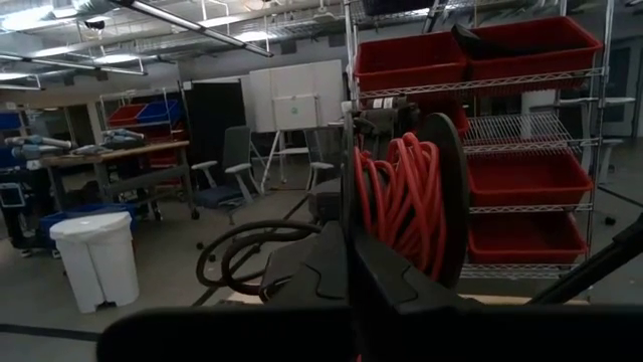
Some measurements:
[INFO] distance from camera to the red coil at (x=363, y=205): 0.1 m
[INFO] depth offset the surface at (x=94, y=26) relative to the surface at (x=175, y=143): 1.1 m
[INFO] viewer distance to the surface at (x=50, y=249): 3.2 m
[INFO] the surface at (x=417, y=86) distance from viewpoint: 1.7 m
